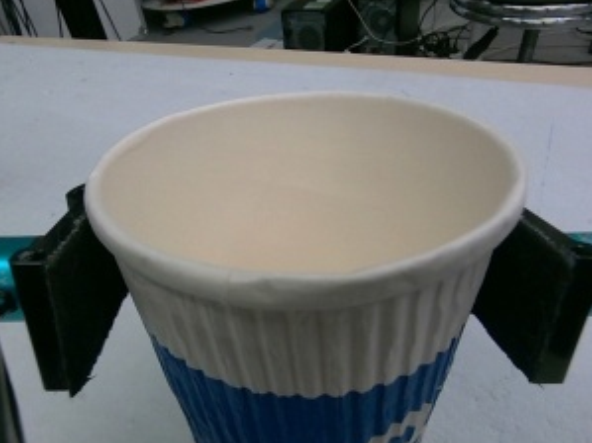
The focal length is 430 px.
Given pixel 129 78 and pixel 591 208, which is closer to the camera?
pixel 591 208

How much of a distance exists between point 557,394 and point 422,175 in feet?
0.308

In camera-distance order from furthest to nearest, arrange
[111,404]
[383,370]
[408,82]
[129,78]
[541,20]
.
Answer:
[541,20], [129,78], [408,82], [111,404], [383,370]

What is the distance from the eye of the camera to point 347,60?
0.355 meters

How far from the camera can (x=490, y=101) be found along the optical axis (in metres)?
0.276

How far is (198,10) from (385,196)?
3.100 metres

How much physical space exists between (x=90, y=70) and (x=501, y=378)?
427mm

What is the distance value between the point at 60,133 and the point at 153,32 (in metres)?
2.713

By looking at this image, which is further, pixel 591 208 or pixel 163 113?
pixel 163 113

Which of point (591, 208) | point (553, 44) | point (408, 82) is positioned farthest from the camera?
point (553, 44)

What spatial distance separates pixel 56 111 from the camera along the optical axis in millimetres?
340

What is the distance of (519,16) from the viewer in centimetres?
78.2

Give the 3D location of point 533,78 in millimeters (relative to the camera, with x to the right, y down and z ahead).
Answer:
(152, -93, 294)

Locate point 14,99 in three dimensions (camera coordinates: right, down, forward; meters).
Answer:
(-0.259, -0.112, 0.371)

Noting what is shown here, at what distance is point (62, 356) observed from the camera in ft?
0.238

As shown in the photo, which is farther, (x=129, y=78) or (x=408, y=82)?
(x=129, y=78)

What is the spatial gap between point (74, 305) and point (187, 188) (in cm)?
3.3

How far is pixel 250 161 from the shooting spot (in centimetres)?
10.0

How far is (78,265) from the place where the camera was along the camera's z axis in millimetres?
74

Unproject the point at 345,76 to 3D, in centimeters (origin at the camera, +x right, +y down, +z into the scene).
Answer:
(3.6, -10.8, 32.6)

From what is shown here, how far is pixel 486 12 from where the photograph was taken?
0.815 meters

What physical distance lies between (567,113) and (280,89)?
0.179 m

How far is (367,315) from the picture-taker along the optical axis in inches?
2.21
